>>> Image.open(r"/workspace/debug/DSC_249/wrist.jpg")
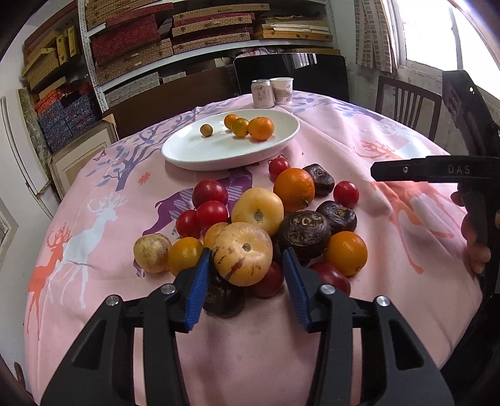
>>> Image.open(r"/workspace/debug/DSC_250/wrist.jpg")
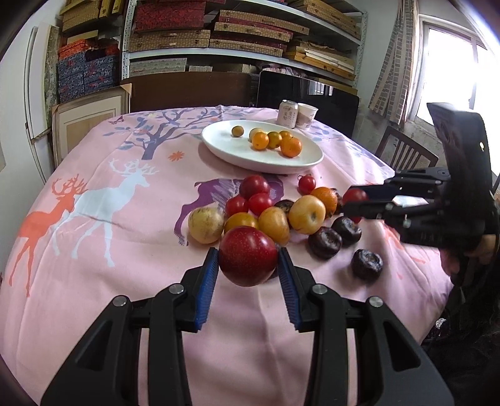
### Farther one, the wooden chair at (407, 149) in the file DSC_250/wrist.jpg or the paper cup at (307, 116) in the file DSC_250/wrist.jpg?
The wooden chair.

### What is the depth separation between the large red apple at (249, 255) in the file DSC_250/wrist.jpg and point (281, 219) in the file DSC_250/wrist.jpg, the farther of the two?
89 mm.

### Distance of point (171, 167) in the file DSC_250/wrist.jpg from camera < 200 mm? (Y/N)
N.

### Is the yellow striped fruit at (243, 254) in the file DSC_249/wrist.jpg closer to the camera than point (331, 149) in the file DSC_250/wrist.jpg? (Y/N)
Y.

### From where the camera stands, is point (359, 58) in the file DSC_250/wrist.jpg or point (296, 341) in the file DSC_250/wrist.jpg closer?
Point (296, 341) in the file DSC_250/wrist.jpg.

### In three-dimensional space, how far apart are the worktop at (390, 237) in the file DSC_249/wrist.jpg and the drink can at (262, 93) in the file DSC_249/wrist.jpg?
513 mm.

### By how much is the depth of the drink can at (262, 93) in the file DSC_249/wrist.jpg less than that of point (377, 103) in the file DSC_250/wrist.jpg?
703 mm.

